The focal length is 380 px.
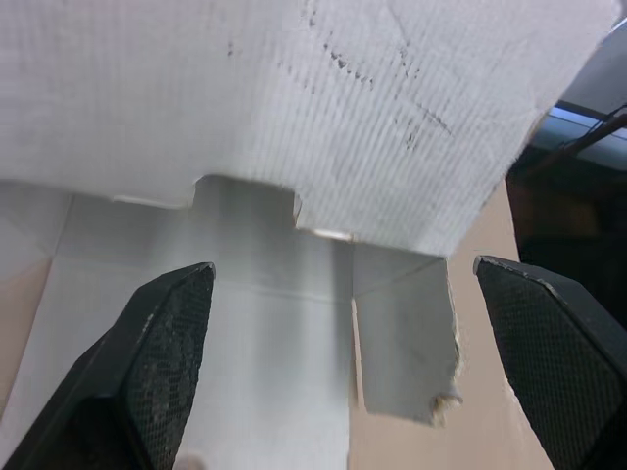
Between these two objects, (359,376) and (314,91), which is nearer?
(314,91)

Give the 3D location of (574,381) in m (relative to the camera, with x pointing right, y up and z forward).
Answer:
(0.044, -0.025, 0.065)

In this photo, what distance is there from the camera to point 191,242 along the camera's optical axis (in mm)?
182

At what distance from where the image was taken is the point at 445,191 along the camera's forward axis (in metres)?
0.094

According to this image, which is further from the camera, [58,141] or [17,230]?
[17,230]

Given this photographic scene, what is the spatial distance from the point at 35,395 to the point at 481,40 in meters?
0.185

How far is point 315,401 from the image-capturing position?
0.178 meters

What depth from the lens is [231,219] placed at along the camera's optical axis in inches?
7.54

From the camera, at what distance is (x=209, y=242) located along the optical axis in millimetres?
184

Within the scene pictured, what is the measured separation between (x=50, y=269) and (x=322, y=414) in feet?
0.444

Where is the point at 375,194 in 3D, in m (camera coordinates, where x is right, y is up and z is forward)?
(0.014, 0.010, 0.093)

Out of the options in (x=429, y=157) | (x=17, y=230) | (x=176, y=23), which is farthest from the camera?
(x=17, y=230)

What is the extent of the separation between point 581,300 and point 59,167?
0.105 m

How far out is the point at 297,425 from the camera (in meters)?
0.171

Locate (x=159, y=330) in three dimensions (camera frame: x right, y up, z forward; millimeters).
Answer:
(-28, -17, 67)

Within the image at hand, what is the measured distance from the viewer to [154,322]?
0.217 feet

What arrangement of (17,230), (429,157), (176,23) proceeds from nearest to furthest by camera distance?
(176,23), (429,157), (17,230)

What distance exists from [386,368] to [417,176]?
0.106 m

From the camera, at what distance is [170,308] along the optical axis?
73mm

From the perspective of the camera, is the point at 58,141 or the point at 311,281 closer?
the point at 58,141

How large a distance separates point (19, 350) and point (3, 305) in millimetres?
20

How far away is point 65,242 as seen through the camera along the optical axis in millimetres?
165
